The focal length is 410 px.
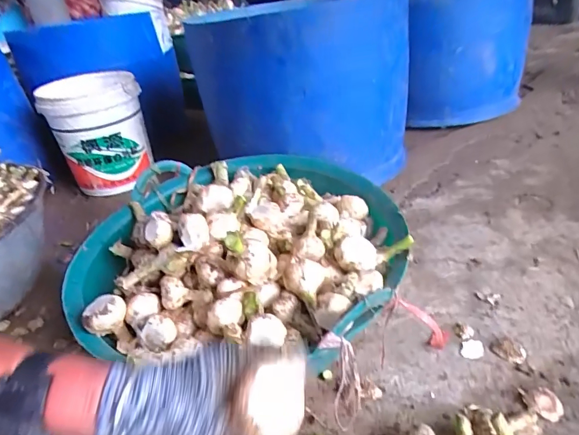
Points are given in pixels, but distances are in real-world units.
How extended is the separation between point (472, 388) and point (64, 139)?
1.230 m

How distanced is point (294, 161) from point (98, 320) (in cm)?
49.2

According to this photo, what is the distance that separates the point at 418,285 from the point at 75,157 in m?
1.062

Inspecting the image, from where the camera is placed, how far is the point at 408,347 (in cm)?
68.9

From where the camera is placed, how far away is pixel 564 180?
1.120 metres

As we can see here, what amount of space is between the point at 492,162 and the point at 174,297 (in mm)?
1064

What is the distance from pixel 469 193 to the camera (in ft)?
3.617

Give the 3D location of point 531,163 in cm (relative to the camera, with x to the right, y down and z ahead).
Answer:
(72.1, -16.2, 122.7)

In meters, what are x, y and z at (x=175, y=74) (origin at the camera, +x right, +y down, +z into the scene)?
(-0.475, -0.595, 1.722)

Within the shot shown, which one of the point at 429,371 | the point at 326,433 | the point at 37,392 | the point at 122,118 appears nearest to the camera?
the point at 37,392

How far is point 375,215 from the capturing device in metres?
0.748

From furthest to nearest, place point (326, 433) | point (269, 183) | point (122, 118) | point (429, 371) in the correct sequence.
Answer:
point (122, 118) → point (269, 183) → point (429, 371) → point (326, 433)

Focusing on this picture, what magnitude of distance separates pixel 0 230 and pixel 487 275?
95.4 centimetres

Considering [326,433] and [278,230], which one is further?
[278,230]

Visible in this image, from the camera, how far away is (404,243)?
2.036ft

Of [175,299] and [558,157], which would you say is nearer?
[175,299]

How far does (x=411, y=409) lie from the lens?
1.973ft

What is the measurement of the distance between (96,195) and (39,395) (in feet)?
3.893

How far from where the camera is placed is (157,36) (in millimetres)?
1599

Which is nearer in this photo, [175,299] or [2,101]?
[175,299]

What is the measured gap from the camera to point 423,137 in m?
1.467

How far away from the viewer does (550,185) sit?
1104 mm

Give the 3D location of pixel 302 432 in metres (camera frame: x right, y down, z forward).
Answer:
(0.018, 0.306, 0.589)
